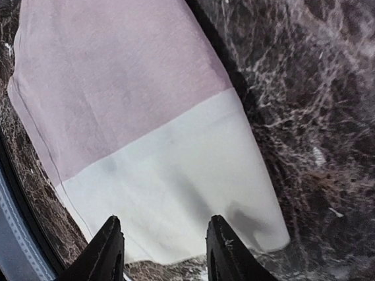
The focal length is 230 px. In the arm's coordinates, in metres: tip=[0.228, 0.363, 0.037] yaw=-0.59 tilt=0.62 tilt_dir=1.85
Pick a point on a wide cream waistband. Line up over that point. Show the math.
Wide cream waistband: pixel (177, 175)
Going straight down, the gripper lands at: (182, 219)
Gap right in the picture ≈ -0.002 m
Gap up in the picture ≈ 0.025 m
Picture right, in the arm's axes = (cos(yaw), sin(yaw)) = (cos(-0.59), sin(-0.59)) = (0.831, -0.556)
Picture up, in the arm's axes = (-sin(yaw), cos(yaw)) = (0.556, 0.831)
Move = gap right · picture right + gap up · picture up = -0.002 · (0.831, -0.556) + 0.025 · (0.556, 0.831) = (0.012, 0.022) m
Goal = tip + move = (0.228, 0.363) + (0.012, 0.022) = (0.240, 0.385) m
Length of the move = √(0.012² + 0.022²) = 0.025 m
Lined up already (within 0.02 m)? 0.025 ≥ 0.02, so no
